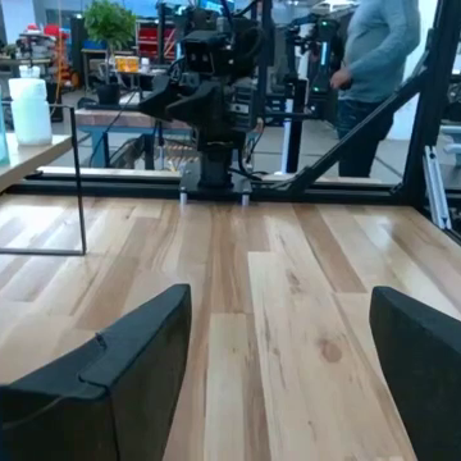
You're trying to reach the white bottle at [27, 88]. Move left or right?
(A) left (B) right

A

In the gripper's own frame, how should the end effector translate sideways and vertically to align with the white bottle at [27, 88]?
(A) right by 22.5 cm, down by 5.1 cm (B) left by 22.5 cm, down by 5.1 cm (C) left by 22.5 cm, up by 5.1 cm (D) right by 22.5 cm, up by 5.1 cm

C

